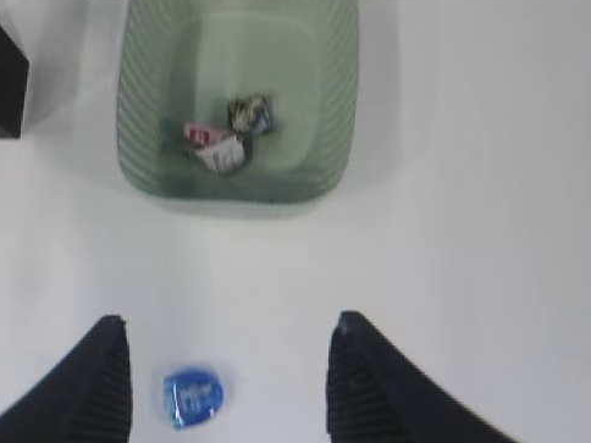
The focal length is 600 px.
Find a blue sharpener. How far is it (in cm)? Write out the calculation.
Location: (193, 397)
Edges: (164, 405), (223, 385)
Apparent size = sqrt((223 - 164)^2 + (405 - 385)^2) = 62 px
Physical size: about 4.2 cm
Depth = focal length * physical size / apparent size = 600 * 4.2 / 62 = 40.6 cm
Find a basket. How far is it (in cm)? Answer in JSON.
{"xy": [144, 82], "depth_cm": 44.8}
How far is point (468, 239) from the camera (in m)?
0.445
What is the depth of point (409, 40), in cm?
48.7
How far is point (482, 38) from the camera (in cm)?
48.3
